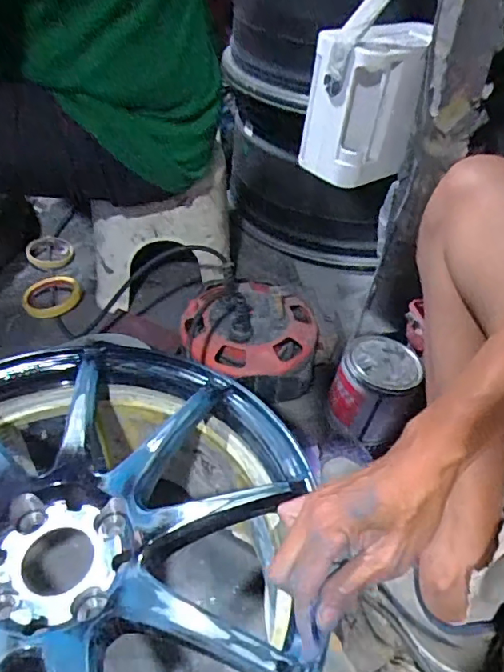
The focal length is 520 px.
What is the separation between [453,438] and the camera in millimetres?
354

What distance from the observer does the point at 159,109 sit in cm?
62.0

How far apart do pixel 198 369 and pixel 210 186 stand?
0.351 meters

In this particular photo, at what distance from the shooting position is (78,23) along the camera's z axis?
0.499 meters

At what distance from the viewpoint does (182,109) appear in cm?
63.3

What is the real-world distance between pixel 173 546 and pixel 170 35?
48.5 centimetres

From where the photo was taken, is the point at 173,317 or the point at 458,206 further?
the point at 173,317

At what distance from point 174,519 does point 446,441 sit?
221mm

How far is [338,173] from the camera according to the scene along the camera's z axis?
64.1 centimetres

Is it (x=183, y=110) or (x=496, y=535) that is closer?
(x=496, y=535)

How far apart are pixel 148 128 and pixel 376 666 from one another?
63.4 cm

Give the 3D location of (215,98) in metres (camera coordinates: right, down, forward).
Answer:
(-0.044, -0.289, 0.635)

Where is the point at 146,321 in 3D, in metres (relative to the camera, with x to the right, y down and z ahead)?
(-0.166, -0.023, 0.817)

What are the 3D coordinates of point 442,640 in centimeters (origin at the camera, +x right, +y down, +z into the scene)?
(18.2, 29.1, 50.1)

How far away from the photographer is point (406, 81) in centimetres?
60.0

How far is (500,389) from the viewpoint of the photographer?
35.0 centimetres

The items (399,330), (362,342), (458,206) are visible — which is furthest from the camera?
(399,330)

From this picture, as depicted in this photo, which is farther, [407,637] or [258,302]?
[258,302]

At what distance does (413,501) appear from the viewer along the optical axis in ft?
1.135

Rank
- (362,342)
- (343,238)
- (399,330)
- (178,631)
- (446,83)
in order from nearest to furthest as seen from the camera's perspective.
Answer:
(178,631), (446,83), (362,342), (399,330), (343,238)

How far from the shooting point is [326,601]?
34.9cm

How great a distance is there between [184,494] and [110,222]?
401 mm

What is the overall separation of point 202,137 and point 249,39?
0.871 ft
